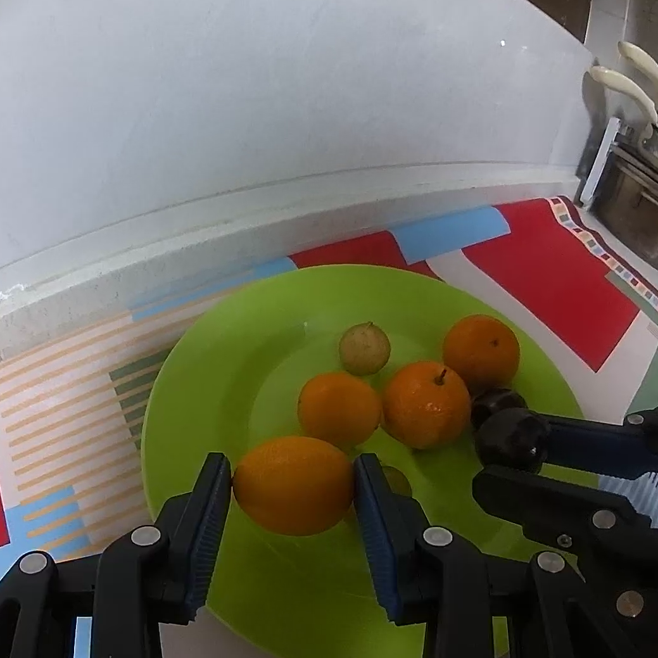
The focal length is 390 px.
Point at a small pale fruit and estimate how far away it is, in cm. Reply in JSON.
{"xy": [364, 347], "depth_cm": 18.2}
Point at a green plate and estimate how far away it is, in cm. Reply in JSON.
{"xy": [230, 382], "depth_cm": 18.1}
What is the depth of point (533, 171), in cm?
36.1
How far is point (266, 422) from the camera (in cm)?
17.5
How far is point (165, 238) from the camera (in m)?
0.20
